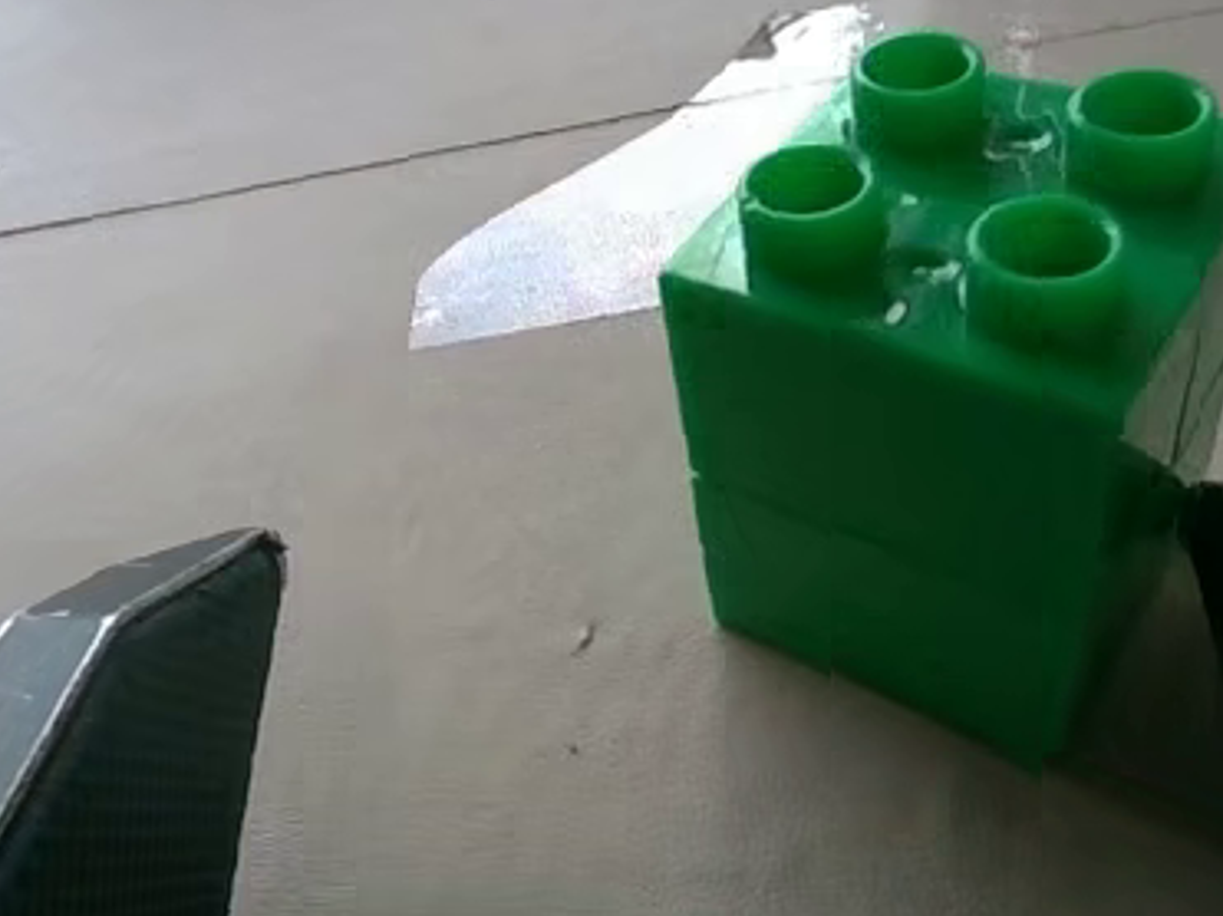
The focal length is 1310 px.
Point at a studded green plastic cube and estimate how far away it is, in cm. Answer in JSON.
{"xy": [974, 373], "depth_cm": 7.9}
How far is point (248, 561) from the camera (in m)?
0.091
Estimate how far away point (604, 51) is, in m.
0.199
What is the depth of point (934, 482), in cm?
8.7
